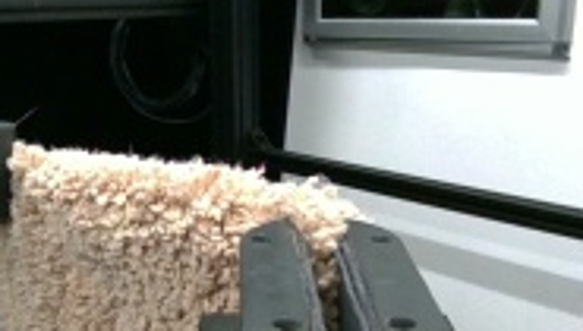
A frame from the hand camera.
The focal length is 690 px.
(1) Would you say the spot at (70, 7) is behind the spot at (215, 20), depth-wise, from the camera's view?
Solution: no
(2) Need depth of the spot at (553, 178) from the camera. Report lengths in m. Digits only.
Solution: 1.37
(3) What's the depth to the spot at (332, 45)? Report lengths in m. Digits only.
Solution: 1.67
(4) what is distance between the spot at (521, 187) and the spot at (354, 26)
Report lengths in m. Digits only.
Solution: 0.51
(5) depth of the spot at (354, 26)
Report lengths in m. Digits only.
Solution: 1.59
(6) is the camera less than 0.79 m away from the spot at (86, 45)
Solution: no
